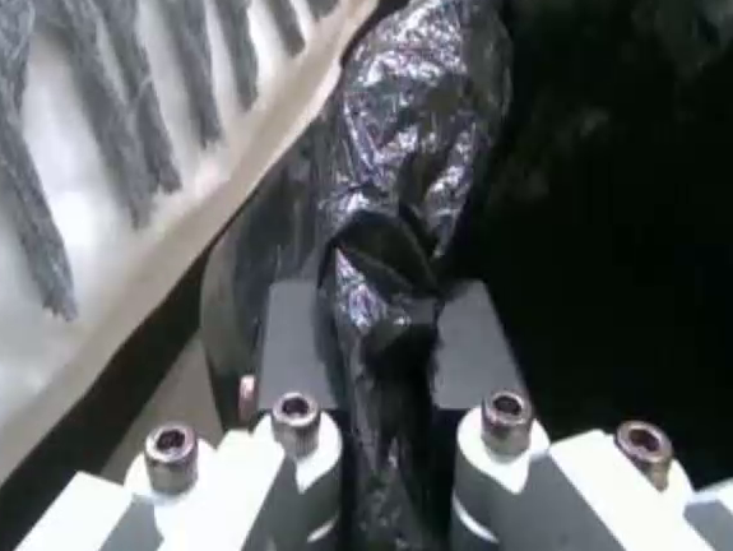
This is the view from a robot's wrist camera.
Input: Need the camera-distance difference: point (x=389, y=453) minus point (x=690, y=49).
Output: -6.4 centimetres
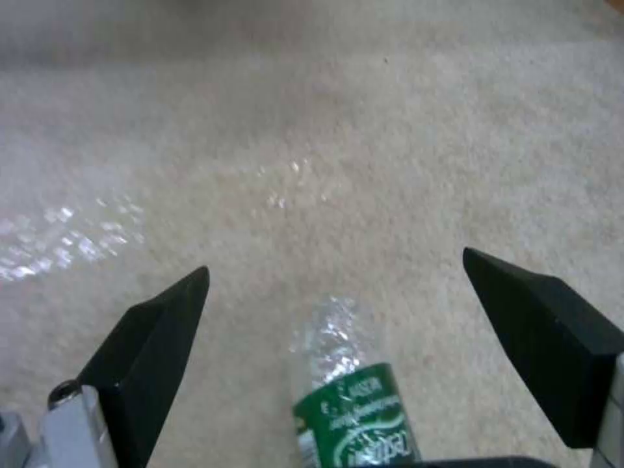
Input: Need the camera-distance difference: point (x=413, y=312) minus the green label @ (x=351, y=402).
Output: 10.2 centimetres
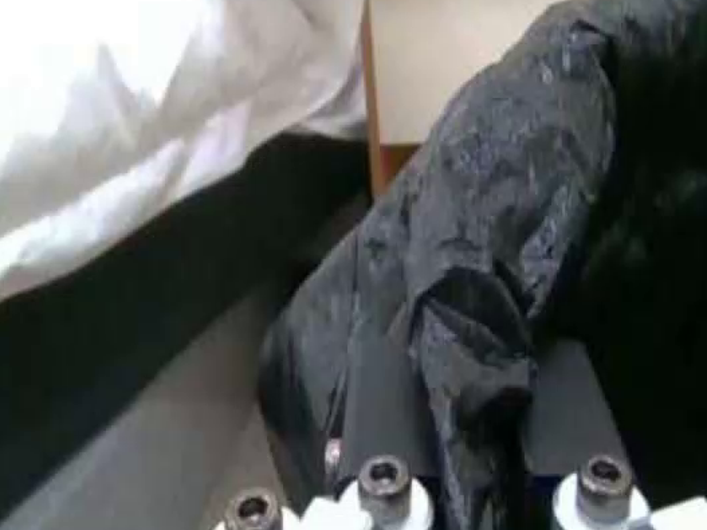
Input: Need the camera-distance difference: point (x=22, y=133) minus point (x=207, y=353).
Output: -33.9 centimetres
